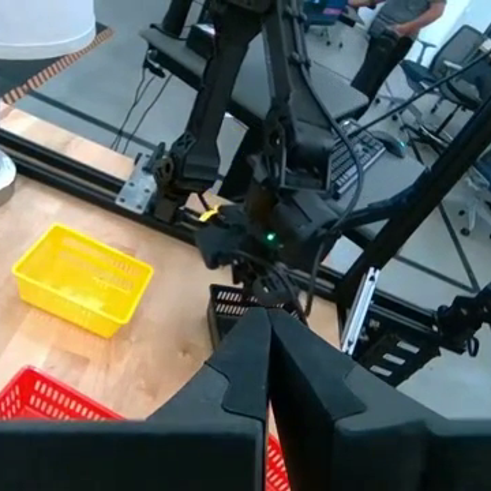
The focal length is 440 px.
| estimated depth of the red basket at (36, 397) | 0.464 m |
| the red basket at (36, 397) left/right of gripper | left |
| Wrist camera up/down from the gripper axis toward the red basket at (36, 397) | down |
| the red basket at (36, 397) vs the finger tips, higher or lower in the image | lower |
